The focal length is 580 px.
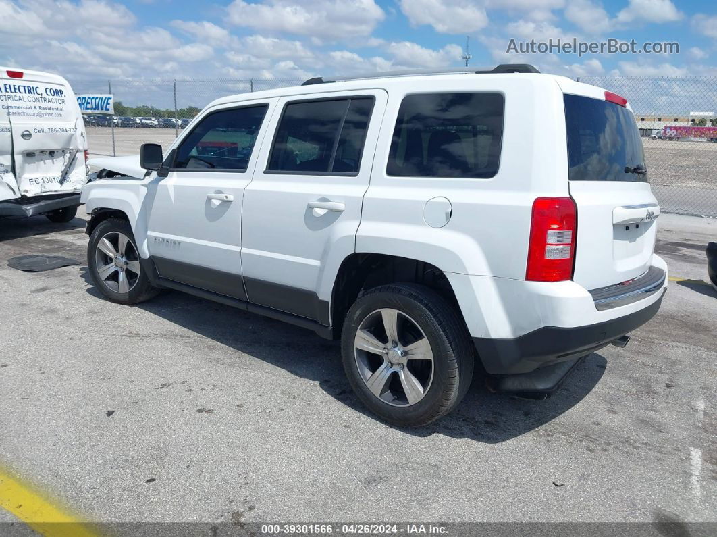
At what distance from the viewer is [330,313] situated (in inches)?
144

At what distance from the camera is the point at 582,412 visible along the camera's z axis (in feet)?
11.8

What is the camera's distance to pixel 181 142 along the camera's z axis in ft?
15.3

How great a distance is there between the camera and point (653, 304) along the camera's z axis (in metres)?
3.40

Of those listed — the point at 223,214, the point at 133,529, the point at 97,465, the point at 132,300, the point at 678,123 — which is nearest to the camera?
the point at 133,529

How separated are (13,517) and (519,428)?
263 cm

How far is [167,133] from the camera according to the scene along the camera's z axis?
35750 millimetres

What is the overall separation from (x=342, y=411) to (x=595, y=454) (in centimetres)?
145

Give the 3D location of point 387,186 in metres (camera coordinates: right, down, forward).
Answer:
(0.16, -0.47, 3.31)

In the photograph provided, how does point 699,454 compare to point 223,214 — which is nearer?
point 699,454

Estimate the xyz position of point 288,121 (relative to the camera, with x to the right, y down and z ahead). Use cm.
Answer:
(-48, -101, 395)

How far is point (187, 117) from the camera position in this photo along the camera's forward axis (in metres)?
17.1

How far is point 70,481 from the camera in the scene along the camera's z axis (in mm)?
2816

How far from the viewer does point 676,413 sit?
143 inches

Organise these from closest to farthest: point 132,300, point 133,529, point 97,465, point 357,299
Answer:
point 133,529 < point 97,465 < point 357,299 < point 132,300

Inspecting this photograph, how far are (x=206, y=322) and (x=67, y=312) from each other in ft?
4.37

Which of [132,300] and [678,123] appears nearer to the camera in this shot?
[132,300]

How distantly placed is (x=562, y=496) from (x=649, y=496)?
0.42 meters

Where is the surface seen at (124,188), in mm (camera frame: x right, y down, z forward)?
(-2049, -698, 5059)

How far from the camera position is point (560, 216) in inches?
109

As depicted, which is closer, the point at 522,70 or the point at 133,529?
the point at 133,529

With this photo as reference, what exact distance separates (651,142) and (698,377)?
70.1 feet

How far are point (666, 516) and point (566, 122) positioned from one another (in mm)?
1918
